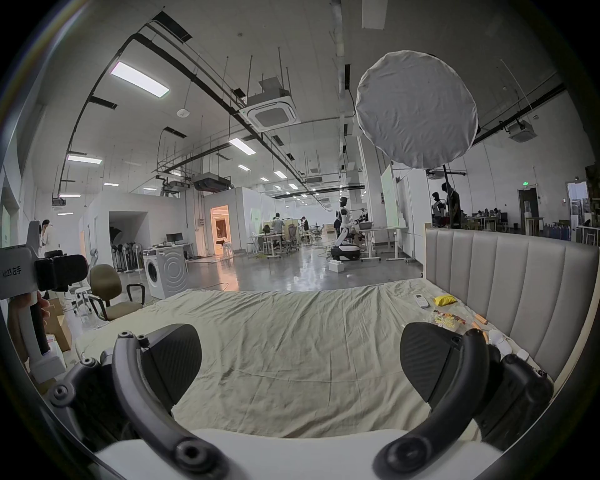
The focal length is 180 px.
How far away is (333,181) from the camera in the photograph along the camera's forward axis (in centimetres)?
777.5

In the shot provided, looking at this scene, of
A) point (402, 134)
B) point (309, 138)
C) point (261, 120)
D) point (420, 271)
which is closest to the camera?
point (402, 134)

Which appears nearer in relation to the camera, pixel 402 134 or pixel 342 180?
pixel 402 134

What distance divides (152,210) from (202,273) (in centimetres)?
423.6

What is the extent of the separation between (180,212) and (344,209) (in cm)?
727.5

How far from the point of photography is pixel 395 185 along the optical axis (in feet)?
11.686

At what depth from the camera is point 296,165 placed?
8.260 metres

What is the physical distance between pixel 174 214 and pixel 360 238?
7718 millimetres

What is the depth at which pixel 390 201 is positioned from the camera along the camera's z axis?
12.769 feet

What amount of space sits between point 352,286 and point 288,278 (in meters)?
1.314

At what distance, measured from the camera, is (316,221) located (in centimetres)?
767.2

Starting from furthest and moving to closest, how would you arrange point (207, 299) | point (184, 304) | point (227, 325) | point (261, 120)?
point (261, 120) > point (207, 299) > point (184, 304) > point (227, 325)

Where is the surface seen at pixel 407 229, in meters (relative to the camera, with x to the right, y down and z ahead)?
(2.341, -0.226, 3.412)

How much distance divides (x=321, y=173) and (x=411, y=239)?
5822 mm

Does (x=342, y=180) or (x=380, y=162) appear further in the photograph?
(x=342, y=180)

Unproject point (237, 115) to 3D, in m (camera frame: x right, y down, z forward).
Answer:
(-1.425, -2.830, 3.219)

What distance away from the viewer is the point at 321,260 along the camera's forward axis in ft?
15.157

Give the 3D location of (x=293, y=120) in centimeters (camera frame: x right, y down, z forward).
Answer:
(-14.2, -258.2, 328.0)

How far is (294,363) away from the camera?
489 millimetres

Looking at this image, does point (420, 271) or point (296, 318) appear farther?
point (420, 271)

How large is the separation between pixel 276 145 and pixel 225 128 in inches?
105.48

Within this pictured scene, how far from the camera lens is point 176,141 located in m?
5.416

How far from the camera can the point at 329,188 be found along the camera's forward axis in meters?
7.675
